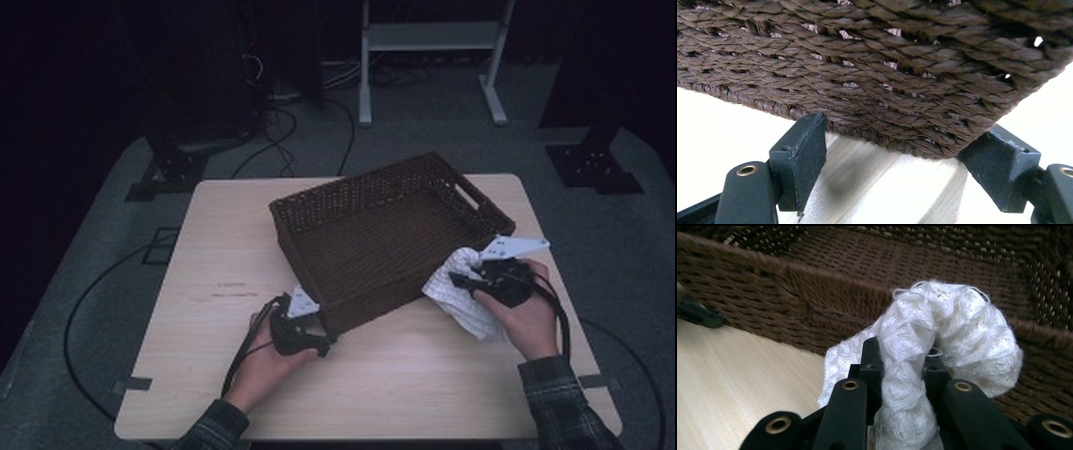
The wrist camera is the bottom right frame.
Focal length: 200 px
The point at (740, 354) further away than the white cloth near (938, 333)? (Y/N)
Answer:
Y
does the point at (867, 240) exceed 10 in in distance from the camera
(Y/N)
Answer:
Y
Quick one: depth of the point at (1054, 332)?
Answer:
approx. 0.098 m
